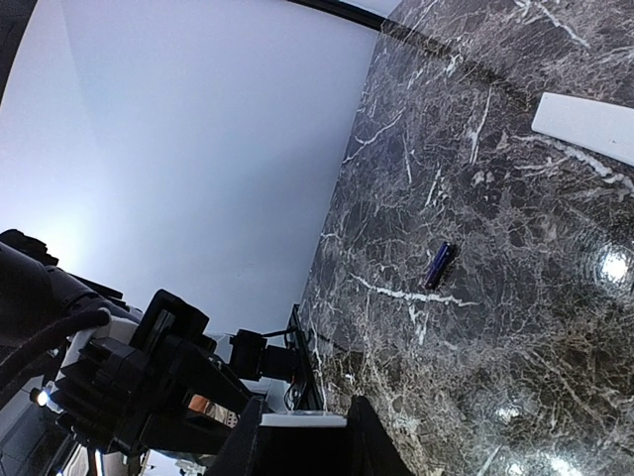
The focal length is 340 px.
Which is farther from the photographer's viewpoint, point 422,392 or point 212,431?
point 422,392

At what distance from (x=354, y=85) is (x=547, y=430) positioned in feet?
2.470

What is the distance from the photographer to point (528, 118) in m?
0.191

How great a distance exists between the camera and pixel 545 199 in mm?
168

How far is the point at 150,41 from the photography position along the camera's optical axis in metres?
0.646

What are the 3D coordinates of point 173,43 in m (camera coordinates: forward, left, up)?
(0.657, 0.310, 0.453)

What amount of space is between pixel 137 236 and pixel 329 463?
2.600 feet

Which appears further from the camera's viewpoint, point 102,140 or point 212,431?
point 102,140

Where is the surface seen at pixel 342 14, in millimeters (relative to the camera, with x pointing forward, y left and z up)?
(686, -83, 533)

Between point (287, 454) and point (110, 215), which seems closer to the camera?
point (287, 454)

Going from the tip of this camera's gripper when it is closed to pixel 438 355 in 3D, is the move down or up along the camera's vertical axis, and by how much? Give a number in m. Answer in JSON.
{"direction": "down", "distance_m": 0.037}

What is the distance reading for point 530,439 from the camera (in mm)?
129

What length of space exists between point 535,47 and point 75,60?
912 millimetres

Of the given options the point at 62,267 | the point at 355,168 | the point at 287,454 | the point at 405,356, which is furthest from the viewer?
the point at 62,267

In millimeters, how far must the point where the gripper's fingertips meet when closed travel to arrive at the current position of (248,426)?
27

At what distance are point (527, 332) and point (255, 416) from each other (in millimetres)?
159

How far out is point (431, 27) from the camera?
15.09 inches

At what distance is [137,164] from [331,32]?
1.800 ft

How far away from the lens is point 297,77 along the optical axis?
2.334 feet

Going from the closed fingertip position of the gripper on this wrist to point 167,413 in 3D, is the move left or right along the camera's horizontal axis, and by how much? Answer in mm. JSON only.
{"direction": "left", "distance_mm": 72}

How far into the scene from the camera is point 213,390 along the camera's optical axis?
0.518ft

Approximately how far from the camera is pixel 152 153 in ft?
2.308

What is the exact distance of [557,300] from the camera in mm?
144

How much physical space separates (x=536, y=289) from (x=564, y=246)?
29mm

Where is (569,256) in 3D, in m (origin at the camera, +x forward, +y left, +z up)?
(0.143, -0.138, -0.009)

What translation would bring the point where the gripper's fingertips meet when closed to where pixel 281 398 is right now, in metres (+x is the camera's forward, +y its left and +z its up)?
(0.576, 0.055, -0.287)

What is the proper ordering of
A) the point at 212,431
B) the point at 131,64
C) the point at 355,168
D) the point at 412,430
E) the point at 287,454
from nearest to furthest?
the point at 287,454
the point at 212,431
the point at 412,430
the point at 355,168
the point at 131,64
